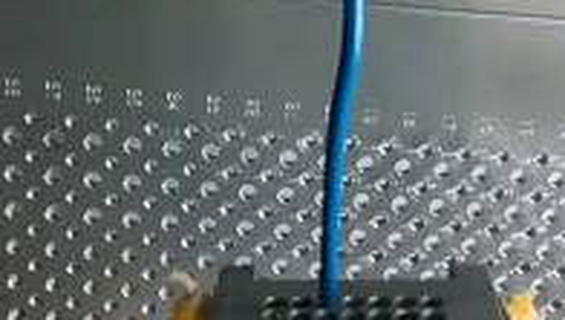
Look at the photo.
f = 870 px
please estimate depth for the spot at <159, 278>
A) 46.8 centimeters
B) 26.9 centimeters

A

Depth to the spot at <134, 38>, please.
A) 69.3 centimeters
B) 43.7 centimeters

B

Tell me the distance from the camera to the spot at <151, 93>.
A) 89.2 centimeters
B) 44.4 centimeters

B

